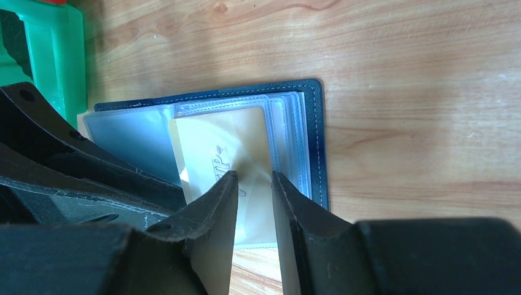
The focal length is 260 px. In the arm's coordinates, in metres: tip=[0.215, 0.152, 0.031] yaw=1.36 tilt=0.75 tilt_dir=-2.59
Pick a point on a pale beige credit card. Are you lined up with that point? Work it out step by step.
Pale beige credit card: pixel (219, 139)
Going straight down, the gripper lands at: (249, 176)
Gap right in the picture ≈ -0.016 m
Gap up in the picture ≈ 0.021 m
Picture right, in the arm's axes = (cos(yaw), sin(yaw)) = (cos(1.36), sin(1.36)) = (0.209, 0.978)
Picture up, in the arm's axes = (-sin(yaw), cos(yaw)) = (-0.978, 0.209)
Move = gap right × picture right + gap up × picture up = -0.016 × (0.209, 0.978) + 0.021 × (-0.978, 0.209) = (-0.024, -0.011) m
Goal = tip + move = (0.215, 0.152) + (-0.024, -0.011) = (0.191, 0.141) m
Distance to move = √((-0.024)² + (-0.011)²) = 0.026 m
Lined up (within 0.02 m)? 0.026 ≥ 0.02, so no
